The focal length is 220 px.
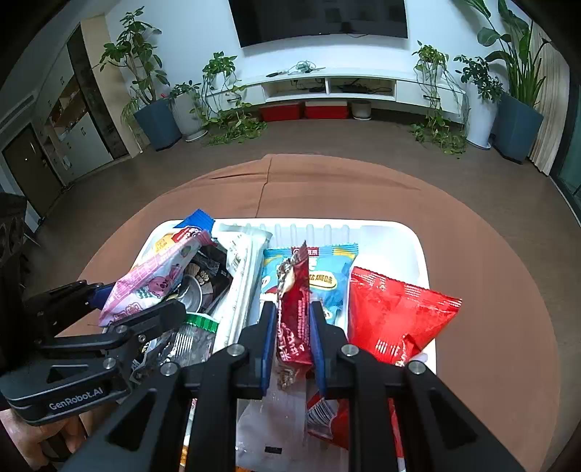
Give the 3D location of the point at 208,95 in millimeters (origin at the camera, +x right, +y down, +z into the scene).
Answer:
(-707, -1327, 1466)

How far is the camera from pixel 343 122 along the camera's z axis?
1.492 metres

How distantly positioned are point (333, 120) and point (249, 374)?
1.872 meters

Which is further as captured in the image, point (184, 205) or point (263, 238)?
point (184, 205)

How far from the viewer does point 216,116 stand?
161.9 centimetres

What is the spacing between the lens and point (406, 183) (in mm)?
247

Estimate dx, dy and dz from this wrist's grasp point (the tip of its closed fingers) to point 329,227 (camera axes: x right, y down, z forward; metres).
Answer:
(0.031, -0.056, 0.055)

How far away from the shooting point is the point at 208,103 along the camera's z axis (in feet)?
5.011

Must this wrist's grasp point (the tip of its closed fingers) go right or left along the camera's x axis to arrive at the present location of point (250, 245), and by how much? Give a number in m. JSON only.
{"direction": "left", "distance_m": 0.032}

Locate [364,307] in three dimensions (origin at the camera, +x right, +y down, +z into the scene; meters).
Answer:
(0.043, 0.033, 0.124)

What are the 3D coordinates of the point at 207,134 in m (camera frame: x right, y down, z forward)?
(-0.789, -1.093, 1.787)

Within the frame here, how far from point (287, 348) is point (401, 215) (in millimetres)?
184

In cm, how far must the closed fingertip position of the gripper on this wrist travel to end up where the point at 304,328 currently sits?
2.0

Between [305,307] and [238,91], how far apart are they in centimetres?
187.8

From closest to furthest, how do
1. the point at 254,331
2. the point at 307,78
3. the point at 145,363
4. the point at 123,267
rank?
the point at 254,331 < the point at 145,363 < the point at 123,267 < the point at 307,78

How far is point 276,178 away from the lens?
0.953 ft

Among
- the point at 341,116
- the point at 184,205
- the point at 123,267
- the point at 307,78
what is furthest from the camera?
the point at 341,116

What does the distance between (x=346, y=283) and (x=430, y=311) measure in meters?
0.060

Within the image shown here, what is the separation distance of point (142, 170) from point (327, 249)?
229.3 cm

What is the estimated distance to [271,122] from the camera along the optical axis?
169.1 centimetres

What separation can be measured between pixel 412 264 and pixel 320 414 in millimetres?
124

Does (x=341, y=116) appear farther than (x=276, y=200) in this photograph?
Yes

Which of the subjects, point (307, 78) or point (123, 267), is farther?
point (307, 78)

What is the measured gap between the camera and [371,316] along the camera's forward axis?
0.116 meters

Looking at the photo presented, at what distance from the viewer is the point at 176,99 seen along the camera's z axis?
1.432m

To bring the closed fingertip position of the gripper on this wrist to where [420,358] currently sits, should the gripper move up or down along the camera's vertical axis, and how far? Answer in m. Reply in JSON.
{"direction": "down", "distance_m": 0.031}

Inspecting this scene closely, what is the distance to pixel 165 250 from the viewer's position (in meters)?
0.143
